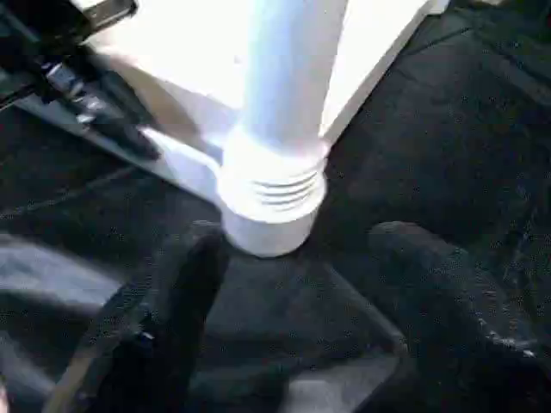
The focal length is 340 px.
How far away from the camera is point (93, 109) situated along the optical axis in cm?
18.3

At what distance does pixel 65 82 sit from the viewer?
18.1 cm

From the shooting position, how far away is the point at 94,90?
7.19 inches

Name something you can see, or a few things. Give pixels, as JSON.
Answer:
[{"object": "socketed leg", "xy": [288, 77]}]

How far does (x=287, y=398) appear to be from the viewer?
0.166 metres

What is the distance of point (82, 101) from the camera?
0.181 metres
